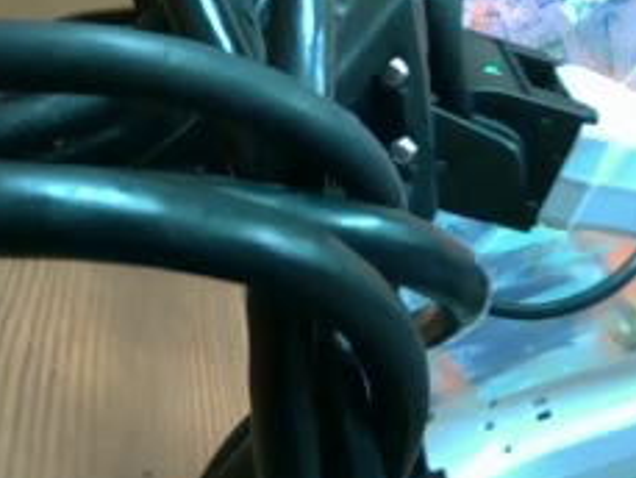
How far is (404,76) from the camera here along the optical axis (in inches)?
9.19

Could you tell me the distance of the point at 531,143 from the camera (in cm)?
33.9

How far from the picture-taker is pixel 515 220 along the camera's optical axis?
0.355 meters

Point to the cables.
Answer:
[9, 195]

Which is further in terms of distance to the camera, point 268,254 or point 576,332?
point 576,332

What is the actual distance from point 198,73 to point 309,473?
0.114 feet

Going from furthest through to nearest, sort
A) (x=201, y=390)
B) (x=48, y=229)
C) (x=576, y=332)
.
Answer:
1. (x=576, y=332)
2. (x=201, y=390)
3. (x=48, y=229)

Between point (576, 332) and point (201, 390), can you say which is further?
point (576, 332)

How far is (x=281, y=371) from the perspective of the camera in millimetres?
76

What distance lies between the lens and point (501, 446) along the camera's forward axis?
1.542ft

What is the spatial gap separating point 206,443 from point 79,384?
10.1 cm

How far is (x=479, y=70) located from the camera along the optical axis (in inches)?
13.16

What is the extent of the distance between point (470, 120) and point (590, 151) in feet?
0.193

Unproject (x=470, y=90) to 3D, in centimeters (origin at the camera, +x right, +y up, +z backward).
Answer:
(5.5, 5.4, -32.4)

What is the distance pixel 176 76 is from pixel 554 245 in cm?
108.0

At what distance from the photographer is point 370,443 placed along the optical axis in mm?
80

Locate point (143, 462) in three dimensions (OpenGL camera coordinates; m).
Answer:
(-0.119, -0.152, -0.624)

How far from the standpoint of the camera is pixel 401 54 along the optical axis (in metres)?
0.232
